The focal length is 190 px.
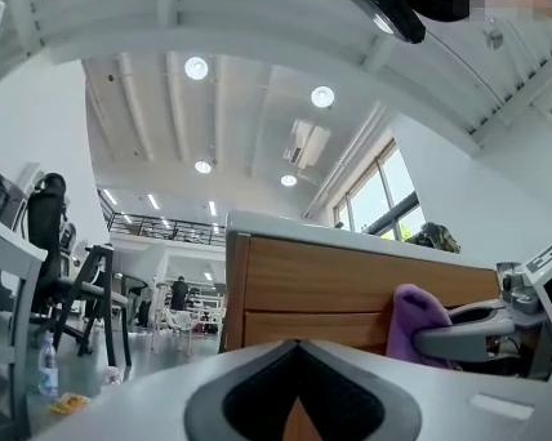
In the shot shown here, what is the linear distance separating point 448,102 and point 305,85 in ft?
12.448

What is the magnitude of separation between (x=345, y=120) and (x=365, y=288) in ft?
19.841

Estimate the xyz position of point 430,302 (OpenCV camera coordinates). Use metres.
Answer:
(0.155, 0.080, 0.150)

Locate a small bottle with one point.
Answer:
[45,372]

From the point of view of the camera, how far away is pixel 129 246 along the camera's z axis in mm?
5714

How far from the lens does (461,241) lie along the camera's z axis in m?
2.106

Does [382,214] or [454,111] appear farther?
[382,214]

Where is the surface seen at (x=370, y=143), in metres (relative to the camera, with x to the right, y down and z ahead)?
(2.524, -2.153, 4.827)

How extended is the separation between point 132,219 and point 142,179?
1614 millimetres

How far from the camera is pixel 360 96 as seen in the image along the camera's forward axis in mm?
4375

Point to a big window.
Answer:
[382,199]

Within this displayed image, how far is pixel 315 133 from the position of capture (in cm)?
528.0

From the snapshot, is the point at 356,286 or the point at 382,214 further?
the point at 382,214

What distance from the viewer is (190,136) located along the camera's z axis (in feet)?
22.184

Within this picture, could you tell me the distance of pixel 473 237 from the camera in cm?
190.8

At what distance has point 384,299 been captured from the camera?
7.55 inches

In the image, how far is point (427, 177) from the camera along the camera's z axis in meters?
2.892

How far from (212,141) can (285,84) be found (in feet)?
11.291
